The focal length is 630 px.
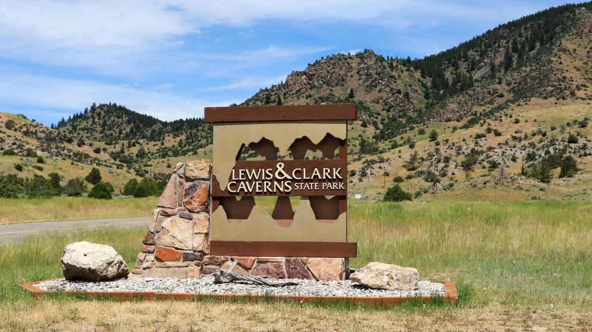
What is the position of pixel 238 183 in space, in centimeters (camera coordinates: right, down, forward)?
(-105, 31, 1145)

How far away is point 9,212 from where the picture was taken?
99.1 ft

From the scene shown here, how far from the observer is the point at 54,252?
50.3ft

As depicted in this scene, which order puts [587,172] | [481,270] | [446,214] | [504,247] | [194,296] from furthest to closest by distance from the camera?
[587,172] → [446,214] → [504,247] → [481,270] → [194,296]

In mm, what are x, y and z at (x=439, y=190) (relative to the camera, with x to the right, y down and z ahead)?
(11090, 1920, 48447)

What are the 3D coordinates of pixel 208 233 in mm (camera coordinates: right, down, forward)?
(-1616, 1241, 11562)

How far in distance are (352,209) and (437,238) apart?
847cm

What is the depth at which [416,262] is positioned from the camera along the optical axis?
45.5 feet

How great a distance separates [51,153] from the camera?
74.2 meters

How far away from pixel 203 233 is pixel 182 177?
1101mm

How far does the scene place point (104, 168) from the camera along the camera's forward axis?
76.9 meters

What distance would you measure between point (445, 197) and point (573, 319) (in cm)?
3706

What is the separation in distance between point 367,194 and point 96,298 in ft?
150

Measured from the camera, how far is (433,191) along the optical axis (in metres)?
49.3

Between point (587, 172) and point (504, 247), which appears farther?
point (587, 172)

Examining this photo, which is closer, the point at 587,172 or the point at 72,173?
the point at 587,172

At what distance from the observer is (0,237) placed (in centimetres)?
2030

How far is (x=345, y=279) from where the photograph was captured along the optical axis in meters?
11.0

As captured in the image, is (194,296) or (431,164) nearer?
(194,296)

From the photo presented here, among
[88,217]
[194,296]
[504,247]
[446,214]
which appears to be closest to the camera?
[194,296]

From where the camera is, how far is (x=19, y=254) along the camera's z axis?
48.3ft

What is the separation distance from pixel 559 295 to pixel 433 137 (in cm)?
6730

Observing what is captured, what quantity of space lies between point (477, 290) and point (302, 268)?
296cm
